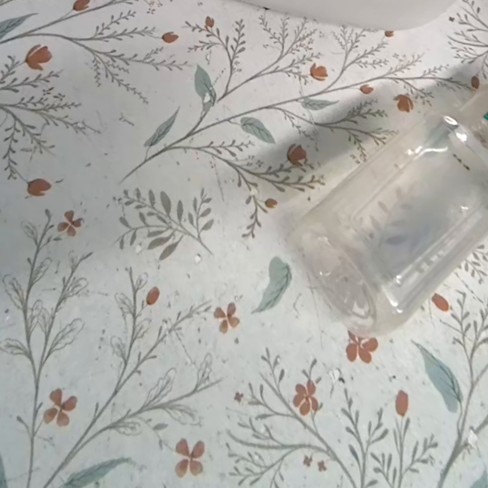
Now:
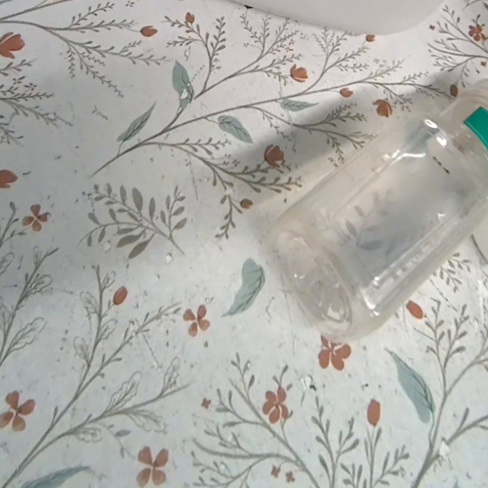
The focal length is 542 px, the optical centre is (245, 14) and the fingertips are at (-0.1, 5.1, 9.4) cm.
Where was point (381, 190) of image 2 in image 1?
[404, 185]
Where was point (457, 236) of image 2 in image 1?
[481, 229]
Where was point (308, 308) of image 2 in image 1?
[334, 304]
